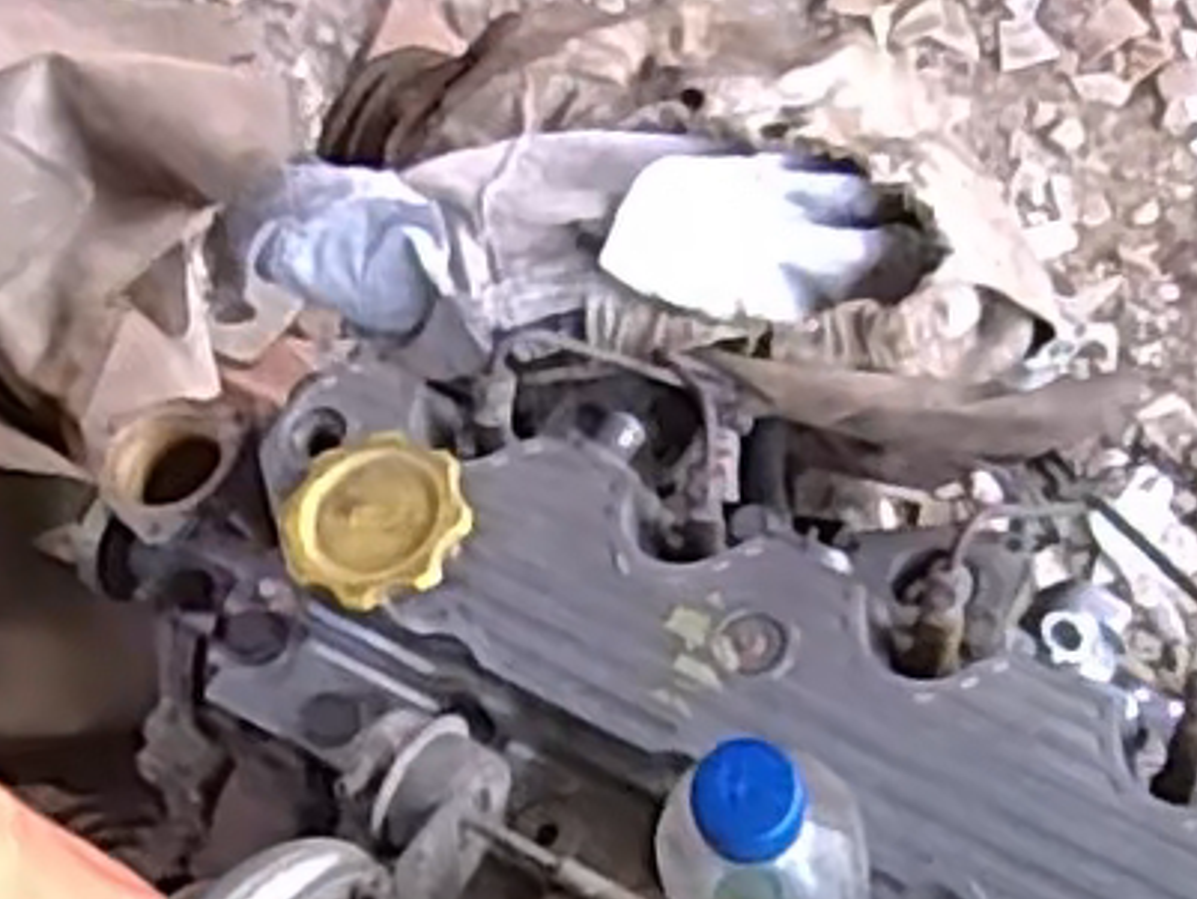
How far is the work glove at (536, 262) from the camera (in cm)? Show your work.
Edges: (243, 295), (925, 218)
True size ≈ 32.3 cm
Apparent size = sqrt((925 - 243)^2 + (295 - 218)^2) = 686 px
Focal length ≈ 1830 px
Depth = focal length * true size / apparent size = 1830 * 32.3 / 686 = 86.2 cm
